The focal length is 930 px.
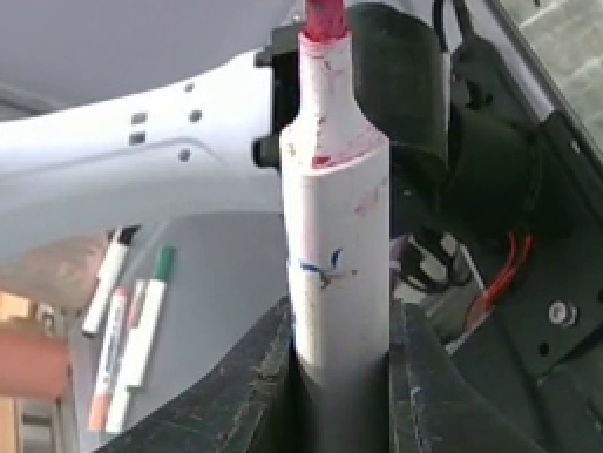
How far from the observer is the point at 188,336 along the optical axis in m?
0.732

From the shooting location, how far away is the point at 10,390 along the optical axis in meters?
0.901

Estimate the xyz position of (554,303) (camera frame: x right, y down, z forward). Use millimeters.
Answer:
(119, 36, 425)

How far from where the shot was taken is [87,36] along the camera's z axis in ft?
2.354

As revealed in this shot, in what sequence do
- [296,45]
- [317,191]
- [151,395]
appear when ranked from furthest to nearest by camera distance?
1. [151,395]
2. [296,45]
3. [317,191]

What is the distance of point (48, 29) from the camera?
70.6 cm

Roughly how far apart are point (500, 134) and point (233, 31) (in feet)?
1.141

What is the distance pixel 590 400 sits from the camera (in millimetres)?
405

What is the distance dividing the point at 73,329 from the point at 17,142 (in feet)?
1.675

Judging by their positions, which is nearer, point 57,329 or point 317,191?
point 317,191

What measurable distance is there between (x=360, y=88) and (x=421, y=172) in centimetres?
4.3

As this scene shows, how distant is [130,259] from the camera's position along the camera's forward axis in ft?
2.766

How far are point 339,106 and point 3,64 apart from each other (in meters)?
0.674

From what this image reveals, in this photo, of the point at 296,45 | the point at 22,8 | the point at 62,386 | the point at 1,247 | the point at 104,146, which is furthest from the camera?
the point at 62,386

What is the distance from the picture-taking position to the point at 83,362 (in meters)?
0.886

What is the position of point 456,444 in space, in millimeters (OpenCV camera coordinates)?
(15, 21, 86)

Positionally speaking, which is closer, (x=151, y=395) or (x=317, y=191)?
(x=317, y=191)

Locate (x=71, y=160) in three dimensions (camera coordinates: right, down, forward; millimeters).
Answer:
(-103, -30, 424)

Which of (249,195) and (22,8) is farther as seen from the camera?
(22,8)

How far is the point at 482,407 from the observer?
97mm

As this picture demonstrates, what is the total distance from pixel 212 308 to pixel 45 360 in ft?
0.900

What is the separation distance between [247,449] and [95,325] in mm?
798

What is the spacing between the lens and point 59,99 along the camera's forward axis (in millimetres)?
759
